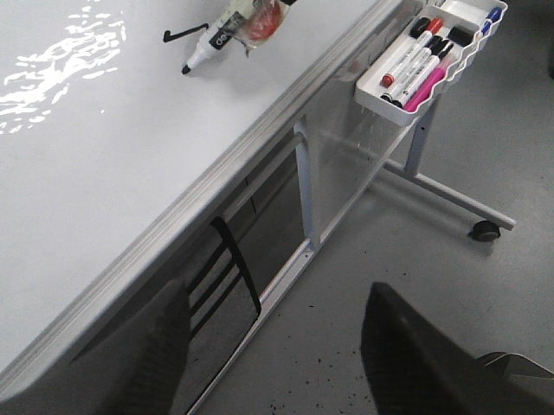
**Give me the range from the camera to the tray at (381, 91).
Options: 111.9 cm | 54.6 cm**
54.6 cm

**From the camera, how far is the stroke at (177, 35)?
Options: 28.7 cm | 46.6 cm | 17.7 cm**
28.7 cm

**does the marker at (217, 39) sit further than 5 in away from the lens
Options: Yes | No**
Yes

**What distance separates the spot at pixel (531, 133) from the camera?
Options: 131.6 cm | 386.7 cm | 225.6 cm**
131.6 cm

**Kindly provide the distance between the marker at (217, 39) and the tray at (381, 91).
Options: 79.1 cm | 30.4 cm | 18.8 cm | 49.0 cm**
30.4 cm

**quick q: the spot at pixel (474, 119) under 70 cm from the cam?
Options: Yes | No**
No

